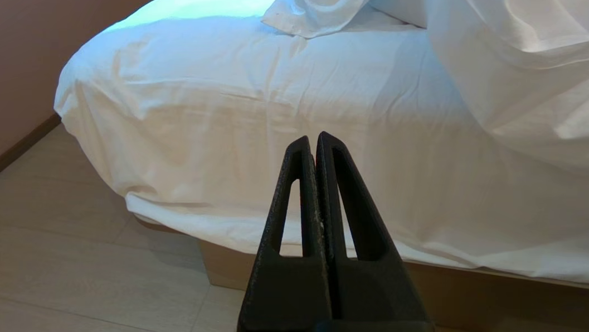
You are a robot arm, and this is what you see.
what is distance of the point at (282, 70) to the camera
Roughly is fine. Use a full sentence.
The point at (282, 70) is at a depth of 19 inches.
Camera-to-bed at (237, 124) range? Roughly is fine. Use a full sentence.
The bed at (237, 124) lies at roughly 20 inches from the camera.
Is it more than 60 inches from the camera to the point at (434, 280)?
no
